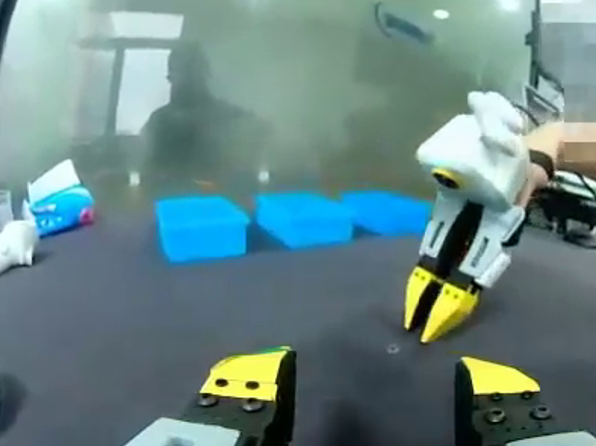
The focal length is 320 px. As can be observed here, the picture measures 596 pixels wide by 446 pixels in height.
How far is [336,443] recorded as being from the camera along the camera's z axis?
5.84 inches

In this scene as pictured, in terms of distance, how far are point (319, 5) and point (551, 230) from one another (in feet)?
2.73

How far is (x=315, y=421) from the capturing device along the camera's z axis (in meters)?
0.17

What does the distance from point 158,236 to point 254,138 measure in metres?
0.31

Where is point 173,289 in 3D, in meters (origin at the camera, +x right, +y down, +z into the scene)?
(-0.138, 0.069, 0.324)

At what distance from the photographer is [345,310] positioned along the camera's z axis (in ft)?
0.98

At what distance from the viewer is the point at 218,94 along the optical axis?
2.042ft

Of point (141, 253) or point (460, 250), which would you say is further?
point (141, 253)

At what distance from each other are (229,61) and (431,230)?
55.8 cm

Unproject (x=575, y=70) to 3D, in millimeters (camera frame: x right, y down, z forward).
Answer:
(915, -553, 702)

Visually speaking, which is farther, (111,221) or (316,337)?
(111,221)

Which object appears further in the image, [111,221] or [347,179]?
[347,179]

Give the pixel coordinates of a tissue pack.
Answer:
(61, 215)

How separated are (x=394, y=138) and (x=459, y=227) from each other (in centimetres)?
64.8

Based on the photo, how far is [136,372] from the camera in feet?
0.64

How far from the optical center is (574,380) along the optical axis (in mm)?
158

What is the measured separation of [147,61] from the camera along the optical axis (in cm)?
53.6

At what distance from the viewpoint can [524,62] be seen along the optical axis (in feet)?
3.41
